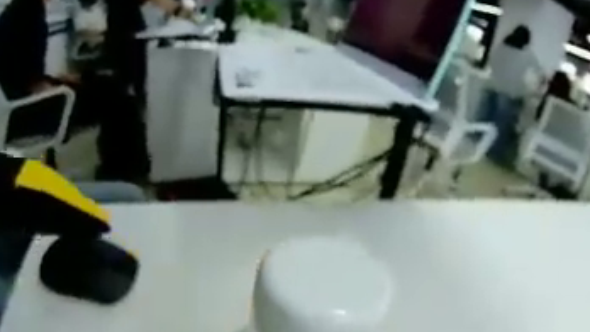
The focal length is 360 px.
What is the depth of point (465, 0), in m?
0.323
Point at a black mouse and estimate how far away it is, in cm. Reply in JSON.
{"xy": [94, 270], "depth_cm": 27.7}
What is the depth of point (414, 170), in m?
2.140
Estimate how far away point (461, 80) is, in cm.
156.9
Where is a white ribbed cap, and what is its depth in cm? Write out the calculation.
Location: (322, 295)
Endpoints: (257, 284), (383, 316)
Size in pixels = sqrt((383 - 257)^2 + (316 - 284)^2) = 130 px
Actual size: about 2.8 cm
Distance from the camera = focal length * actual size / size in pixels = 360 * 2.8 / 130 = 7.8 cm
